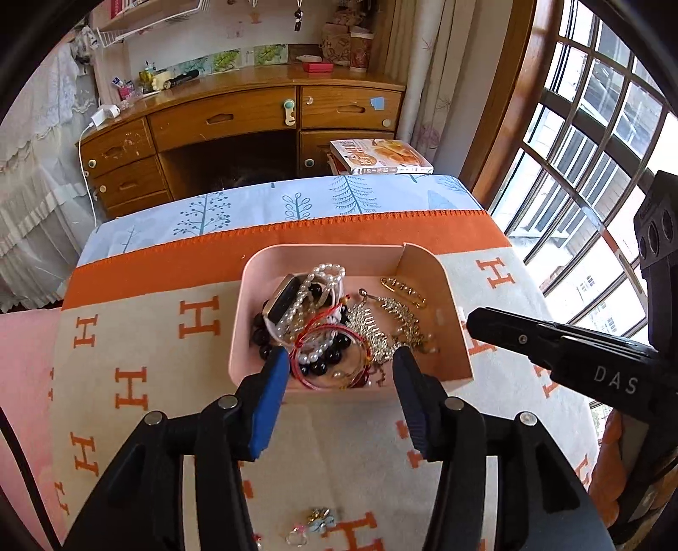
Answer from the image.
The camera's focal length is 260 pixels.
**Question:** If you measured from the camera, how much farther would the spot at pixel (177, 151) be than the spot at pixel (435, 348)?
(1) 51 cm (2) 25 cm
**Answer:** 1

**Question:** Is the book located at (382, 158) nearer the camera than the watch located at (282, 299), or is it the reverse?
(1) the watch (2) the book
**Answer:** 1

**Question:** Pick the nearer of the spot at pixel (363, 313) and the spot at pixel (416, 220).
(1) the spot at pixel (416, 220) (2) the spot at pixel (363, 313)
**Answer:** 2

